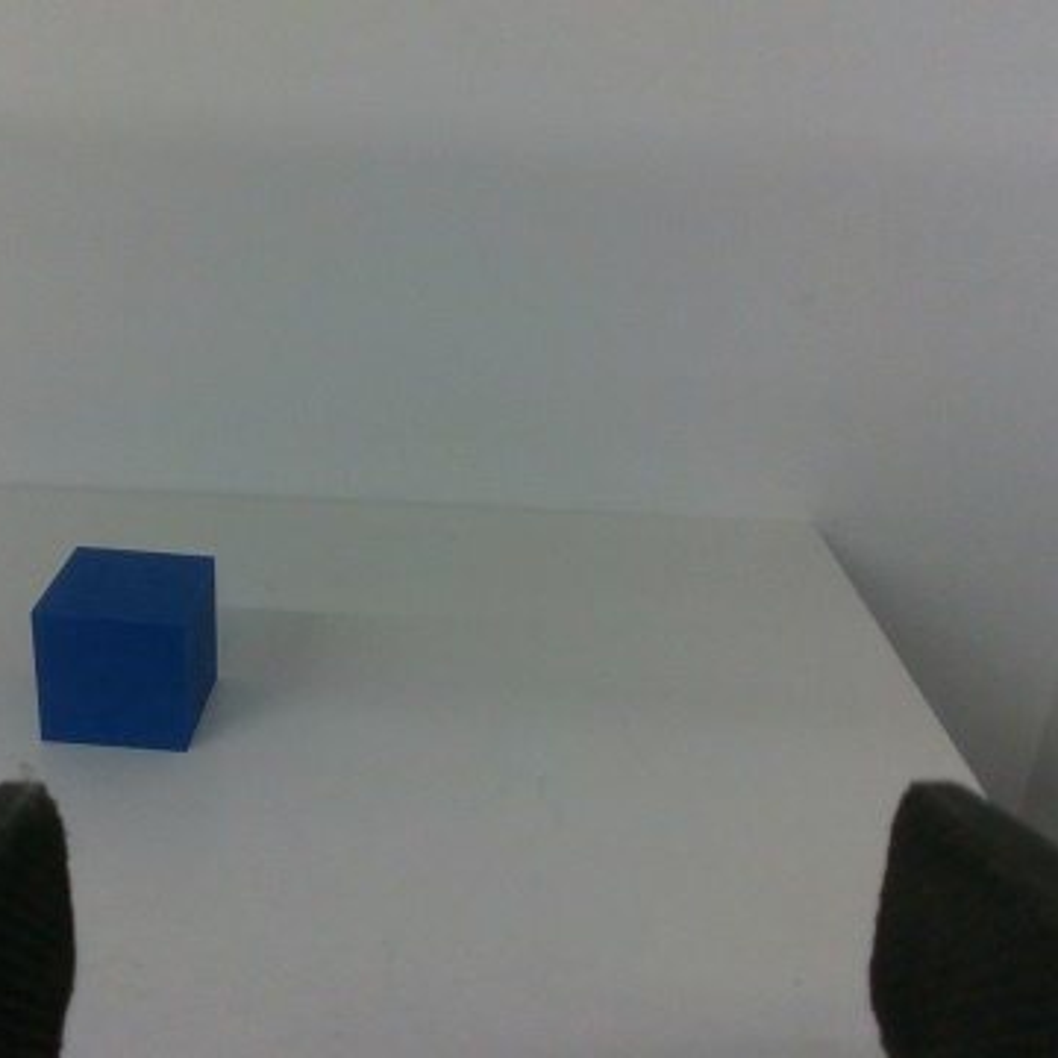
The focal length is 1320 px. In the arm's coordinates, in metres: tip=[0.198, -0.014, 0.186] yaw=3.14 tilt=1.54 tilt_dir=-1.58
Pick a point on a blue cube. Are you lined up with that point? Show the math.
Blue cube: pixel (127, 603)
Spot straight below the gripper: below the picture
Error right in the picture: about -0.093 m
Error up in the picture: about 0.302 m
Picture right, in the arm's axes = (cos(yaw), sin(yaw)) = (cos(3.14), sin(3.14)) = (-1.000, 0.002)
Picture up, in the arm's axes = (-sin(yaw), cos(yaw)) = (-0.002, -1.000)
Move = error right * picture right + error up * picture up = -0.093 * (-1.000, 0.002) + 0.302 * (-0.002, -1.000) = (0.092, -0.302) m
New position = tip + move = (0.198, -0.014) + (0.092, -0.302) = (0.290, -0.316) m
Distance to move = sqrt(0.092^2 + (-0.302)^2) = 0.316 m
Lined up (within 0.02 m)? 0.316 >= 0.02, so no
